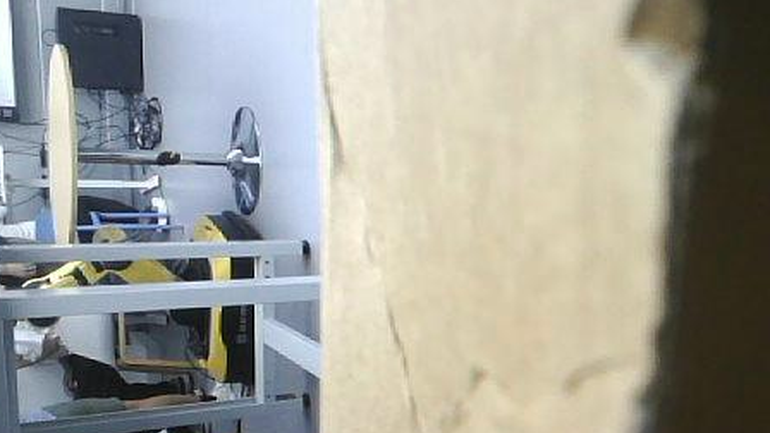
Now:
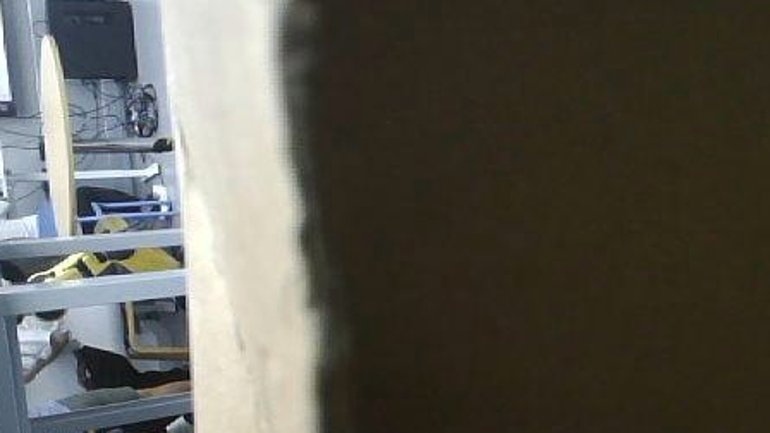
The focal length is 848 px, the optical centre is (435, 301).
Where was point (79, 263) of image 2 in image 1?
[76, 271]
